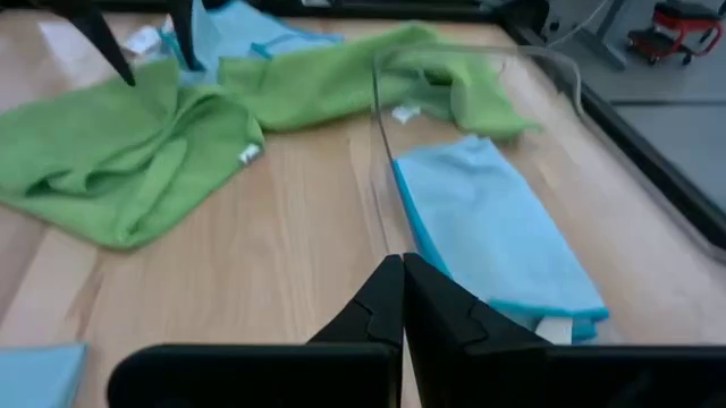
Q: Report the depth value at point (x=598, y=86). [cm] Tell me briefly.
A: Looking through the camera, point (x=598, y=86) is about 234.6 cm away.
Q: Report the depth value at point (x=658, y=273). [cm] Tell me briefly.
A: Looking through the camera, point (x=658, y=273) is about 29.1 cm away.
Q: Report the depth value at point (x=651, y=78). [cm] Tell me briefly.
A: Looking through the camera, point (x=651, y=78) is about 248.8 cm away.
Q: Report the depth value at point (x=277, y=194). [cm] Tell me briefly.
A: Looking through the camera, point (x=277, y=194) is about 30.9 cm away.
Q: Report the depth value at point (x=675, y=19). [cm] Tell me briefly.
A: Looking through the camera, point (x=675, y=19) is about 254.3 cm away.
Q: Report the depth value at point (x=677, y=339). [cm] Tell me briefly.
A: Looking through the camera, point (x=677, y=339) is about 25.3 cm away.
